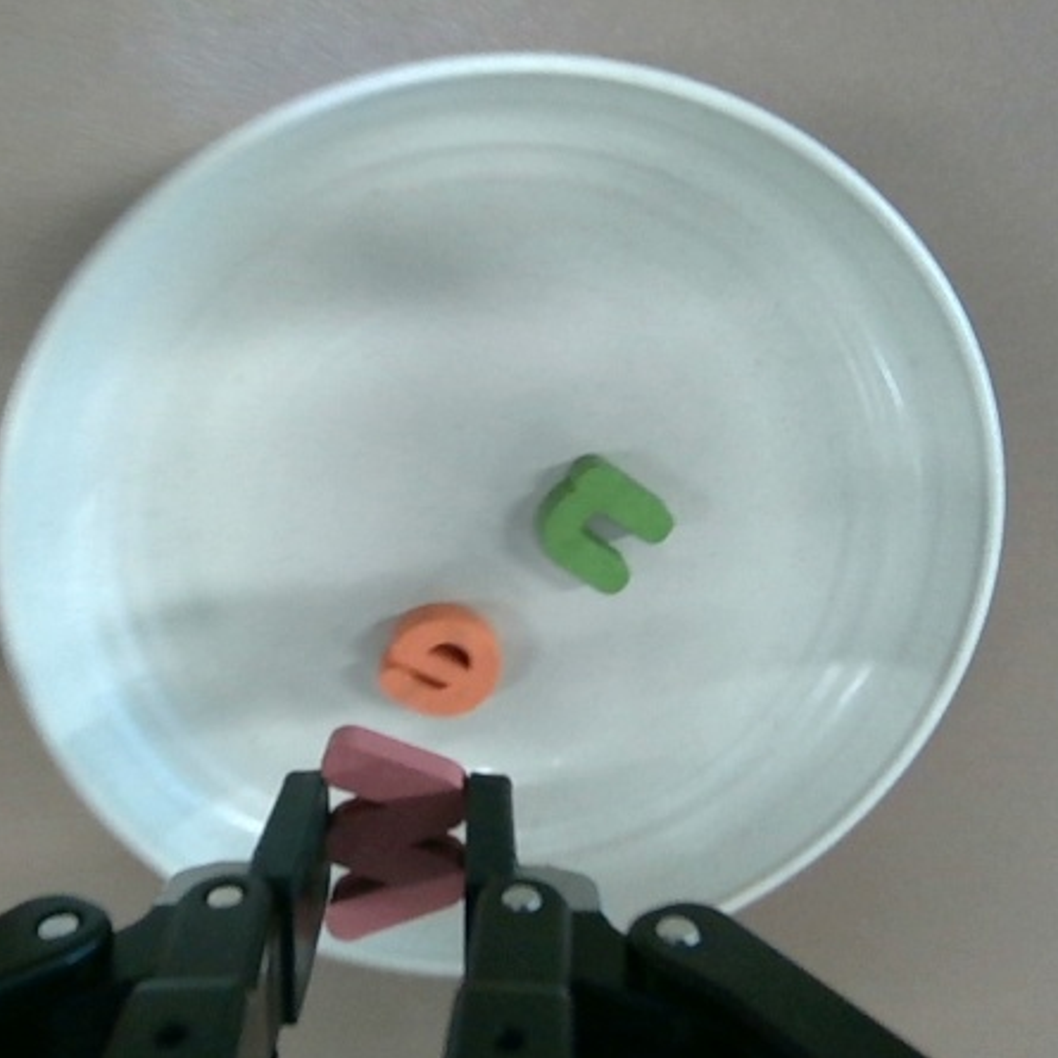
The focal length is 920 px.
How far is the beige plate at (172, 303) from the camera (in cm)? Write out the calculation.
Physical size ≈ 19.2 cm
Edge pixels: (4, 426), (1001, 534)
Size in pixels = √((1001 - 4)² + (534 - 426)²) = 1003 px
Distance = focal length × physical size / size in pixels = 920 × 19.2 / 1003 = 17.6 cm
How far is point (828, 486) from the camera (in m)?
0.200
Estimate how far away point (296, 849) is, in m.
0.134
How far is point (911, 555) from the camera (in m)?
0.196
